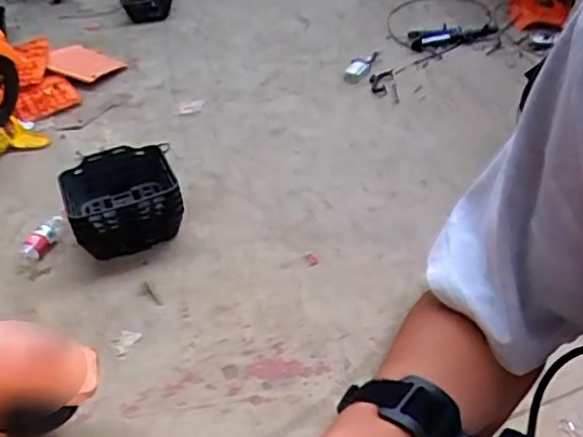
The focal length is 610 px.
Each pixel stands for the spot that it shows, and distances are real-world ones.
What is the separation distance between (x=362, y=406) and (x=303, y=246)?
148.4 centimetres

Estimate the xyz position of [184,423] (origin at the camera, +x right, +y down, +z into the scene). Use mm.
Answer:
(-247, 474, 1412)

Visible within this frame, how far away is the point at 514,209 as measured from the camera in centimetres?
33.0

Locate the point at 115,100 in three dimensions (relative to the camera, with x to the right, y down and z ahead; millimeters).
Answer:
(-746, -501, 2579)

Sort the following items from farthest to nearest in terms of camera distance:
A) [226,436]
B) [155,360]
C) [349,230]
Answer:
[349,230], [155,360], [226,436]

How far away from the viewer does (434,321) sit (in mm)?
381

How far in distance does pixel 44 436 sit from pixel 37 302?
461 mm

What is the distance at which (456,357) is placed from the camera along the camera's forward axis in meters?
0.356

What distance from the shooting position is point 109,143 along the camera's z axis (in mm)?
2377

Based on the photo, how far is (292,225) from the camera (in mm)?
1917

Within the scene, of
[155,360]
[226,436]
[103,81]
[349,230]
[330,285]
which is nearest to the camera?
[226,436]

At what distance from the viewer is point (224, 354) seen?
60.85 inches

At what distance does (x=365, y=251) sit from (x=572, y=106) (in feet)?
5.071

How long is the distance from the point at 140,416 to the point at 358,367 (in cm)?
53.7

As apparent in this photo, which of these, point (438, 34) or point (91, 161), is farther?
point (438, 34)

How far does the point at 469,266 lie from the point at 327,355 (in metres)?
1.201

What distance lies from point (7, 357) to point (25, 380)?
0.059m

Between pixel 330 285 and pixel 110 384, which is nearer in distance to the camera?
pixel 110 384

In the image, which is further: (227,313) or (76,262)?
(76,262)

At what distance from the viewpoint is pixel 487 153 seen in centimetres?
219.5

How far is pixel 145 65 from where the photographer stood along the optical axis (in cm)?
277.1

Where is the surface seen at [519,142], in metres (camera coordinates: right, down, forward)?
(0.117, -0.039, 0.319)

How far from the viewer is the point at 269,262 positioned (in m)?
1.776
